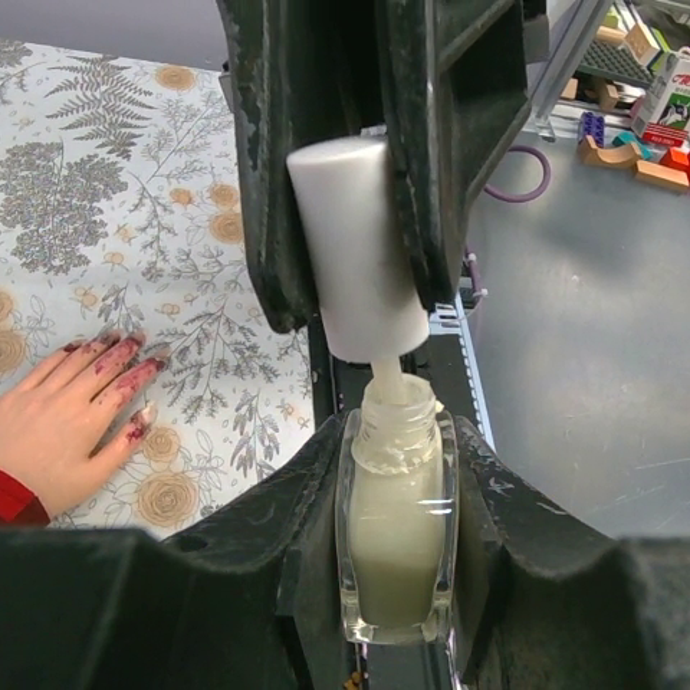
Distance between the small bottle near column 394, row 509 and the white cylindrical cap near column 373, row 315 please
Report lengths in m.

Between the small bottle near column 394, row 509 and the white cylindrical cap near column 373, row 315, the distance is 0.033 m.

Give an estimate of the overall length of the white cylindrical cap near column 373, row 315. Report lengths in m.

The actual length of the white cylindrical cap near column 373, row 315 is close to 0.032 m.

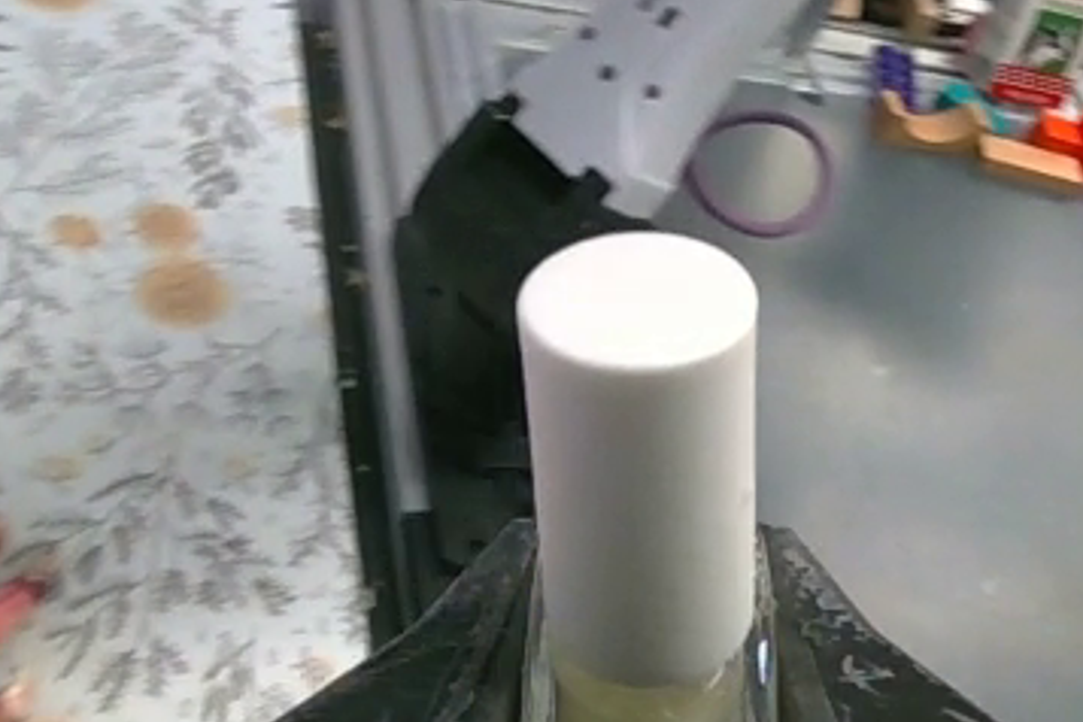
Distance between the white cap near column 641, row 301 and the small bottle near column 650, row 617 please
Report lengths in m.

Between the white cap near column 641, row 301 and the small bottle near column 650, row 617, the distance is 0.025 m.

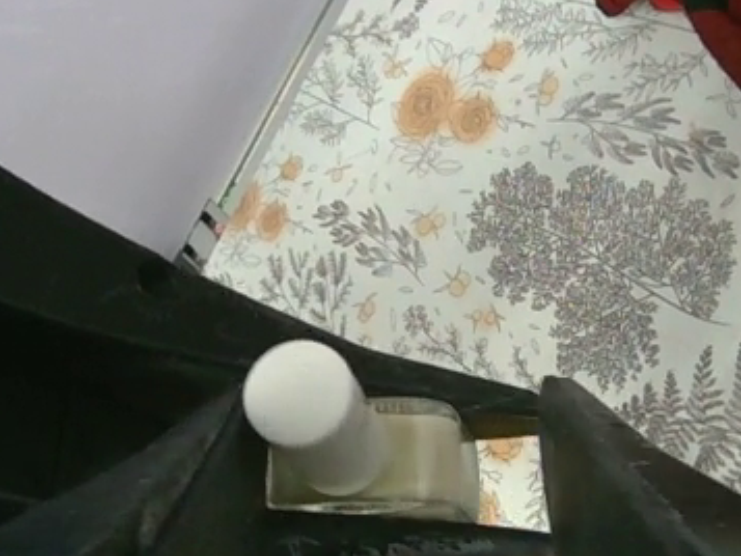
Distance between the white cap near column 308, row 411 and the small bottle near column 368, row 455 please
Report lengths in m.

Between the white cap near column 308, row 411 and the small bottle near column 368, row 455, the distance is 0.020 m.

